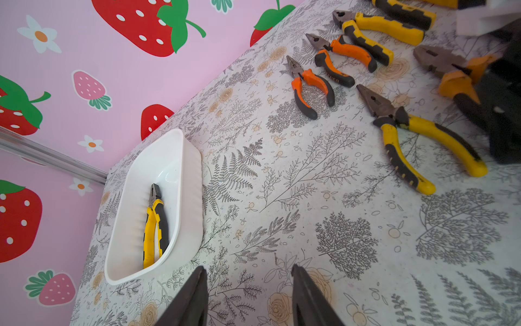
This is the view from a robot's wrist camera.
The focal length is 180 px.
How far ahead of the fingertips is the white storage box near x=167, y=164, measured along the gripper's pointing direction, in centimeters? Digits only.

30.9

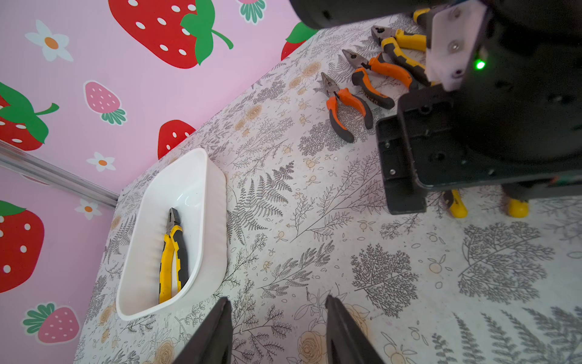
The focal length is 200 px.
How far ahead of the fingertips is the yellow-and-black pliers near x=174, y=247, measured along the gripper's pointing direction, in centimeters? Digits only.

19.8

